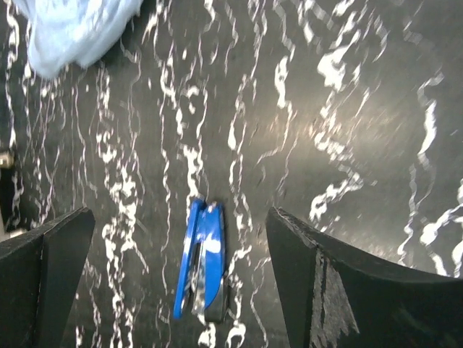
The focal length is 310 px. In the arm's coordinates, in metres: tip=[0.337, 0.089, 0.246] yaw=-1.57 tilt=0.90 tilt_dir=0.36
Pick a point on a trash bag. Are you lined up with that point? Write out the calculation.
Trash bag: at (77, 25)
Going straight down, the gripper lands at: (266, 182)
Error right in the picture ≈ -0.203 m
Error up in the picture ≈ 0.183 m
Picture right, in the arm's axes = (cos(yaw), sin(yaw)) = (cos(-1.57), sin(-1.57)) = (0.001, -1.000)
Picture up, in the arm's axes = (-sin(yaw), cos(yaw)) = (1.000, 0.001)
Move = error right × picture right + error up × picture up = -0.203 × (0.001, -1.000) + 0.183 × (1.000, 0.001) = (0.183, 0.203) m
New position = tip + move = (0.337, 0.089) + (0.183, 0.203) = (0.520, 0.292) m
Distance to move = √(0.183² + 0.203²) = 0.273 m
Lined up (within 0.02 m)? 0.273 ≥ 0.02, so no
